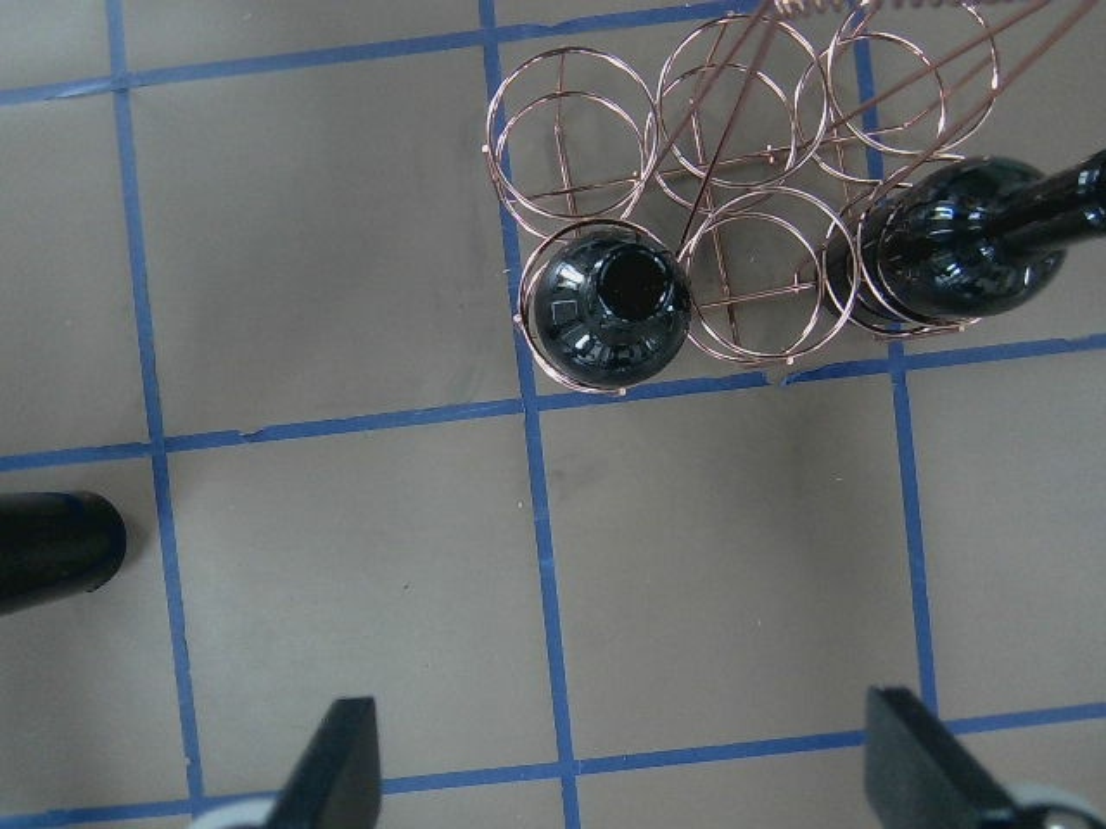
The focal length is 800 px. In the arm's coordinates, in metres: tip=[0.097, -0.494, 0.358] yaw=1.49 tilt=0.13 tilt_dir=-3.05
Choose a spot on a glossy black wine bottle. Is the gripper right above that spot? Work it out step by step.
Glossy black wine bottle: at (973, 240)
Going straight down, the gripper lands at: (591, 524)
Error right in the picture ≈ 0.163 m
Error up in the picture ≈ 0.137 m
Picture right, in the arm's axes = (cos(yaw), sin(yaw)) = (cos(1.49), sin(1.49)) = (0.081, 0.997)
Picture up, in the arm's axes = (-sin(yaw), cos(yaw)) = (-0.997, 0.081)
Move = error right × picture right + error up × picture up = 0.163 × (0.081, 0.997) + 0.137 × (-0.997, 0.081) = (-0.123, 0.174) m
New position = tip + move = (0.097, -0.494) + (-0.123, 0.174) = (-0.026, -0.320) m
Length of the move = √((-0.123)² + 0.174²) = 0.213 m
Lined up (within 0.02 m)? 0.213 ≥ 0.02, so no
